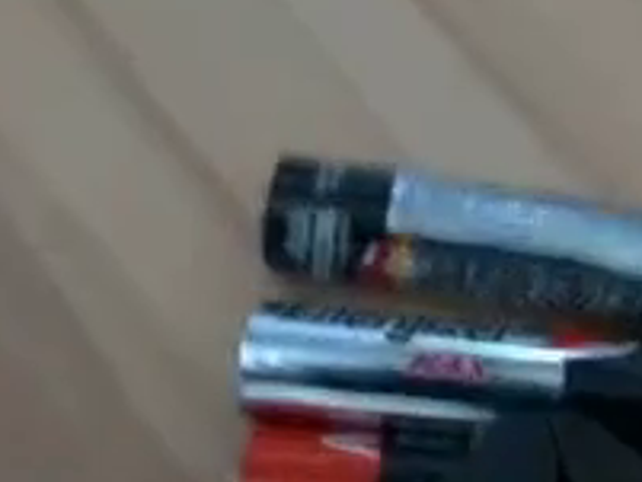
Measure the spot at column 161, row 400 to the spot at column 314, row 1, straight line. (Unit: centimetres) Round it.
about 6 cm
Give me the range from the camera to the spot at column 52, row 39. (Unit: centimetres) Round it.
about 14 cm
I'd like to know the distance between the spot at column 52, row 39 and the spot at column 538, row 458. (Unit: centimetres) Round it.
about 9 cm
